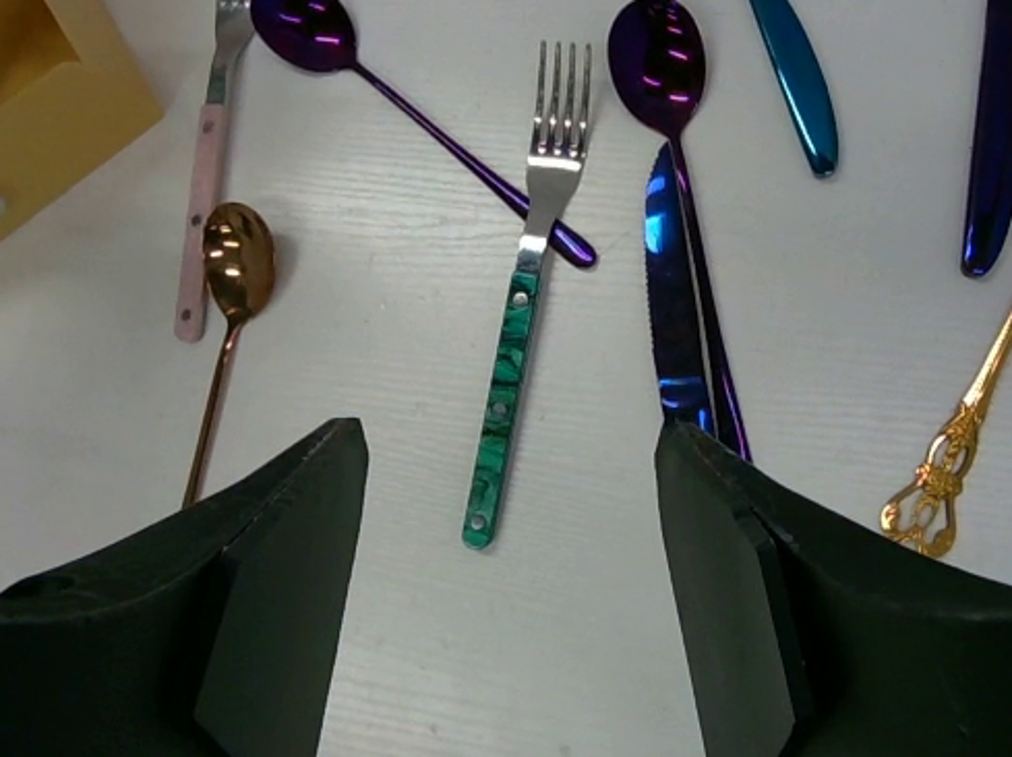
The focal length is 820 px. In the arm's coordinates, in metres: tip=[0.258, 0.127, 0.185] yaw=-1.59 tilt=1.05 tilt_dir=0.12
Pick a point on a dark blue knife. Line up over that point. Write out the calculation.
Dark blue knife: at (681, 356)
Going straight down, the gripper lands at: (622, 454)
Error right in the picture ≈ 0.025 m
Error up in the picture ≈ 0.038 m
Picture right, in the arm's axes = (cos(yaw), sin(yaw)) = (cos(-1.59), sin(-1.59)) = (-0.019, -1.000)
Picture up, in the arm's axes = (-sin(yaw), cos(yaw)) = (1.000, -0.019)
Move = error right × picture right + error up × picture up = 0.025 × (-0.019, -1.000) + 0.038 × (1.000, -0.019) = (0.038, -0.026) m
New position = tip + move = (0.258, 0.127) + (0.038, -0.026) = (0.296, 0.101) m
Length of the move = √(0.038² + (-0.026)²) = 0.046 m
Lined up before the move (within 0.02 m)? 0.046 ≥ 0.02, so no
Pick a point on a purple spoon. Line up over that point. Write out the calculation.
Purple spoon: at (299, 17)
Going straight down, the gripper lands at: (622, 454)
Error right in the picture ≈ -0.140 m
Error up in the picture ≈ 0.199 m
Picture right, in the arm's axes = (cos(yaw), sin(yaw)) = (cos(-1.59), sin(-1.59)) = (-0.019, -1.000)
Picture up, in the arm's axes = (-sin(yaw), cos(yaw)) = (1.000, -0.019)
Move = error right × picture right + error up × picture up = -0.140 × (-0.019, -1.000) + 0.199 × (1.000, -0.019) = (0.202, 0.136) m
New position = tip + move = (0.258, 0.127) + (0.202, 0.136) = (0.460, 0.263) m
Length of the move = √(0.202² + 0.136²) = 0.244 m
Lined up before the move (within 0.02 m)? 0.244 ≥ 0.02, so no
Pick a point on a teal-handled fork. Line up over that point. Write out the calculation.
Teal-handled fork: at (557, 156)
Going straight down, the gripper lands at: (622, 454)
Error right in the picture ≈ -0.023 m
Error up in the picture ≈ 0.127 m
Picture right, in the arm's axes = (cos(yaw), sin(yaw)) = (cos(-1.59), sin(-1.59)) = (-0.019, -1.000)
Picture up, in the arm's axes = (-sin(yaw), cos(yaw)) = (1.000, -0.019)
Move = error right × picture right + error up × picture up = -0.023 × (-0.019, -1.000) + 0.127 × (1.000, -0.019) = (0.127, 0.021) m
New position = tip + move = (0.258, 0.127) + (0.127, 0.021) = (0.385, 0.148) m
Length of the move = √(0.127² + 0.021²) = 0.129 m
Lined up before the move (within 0.02 m)? 0.129 ≥ 0.02, so no
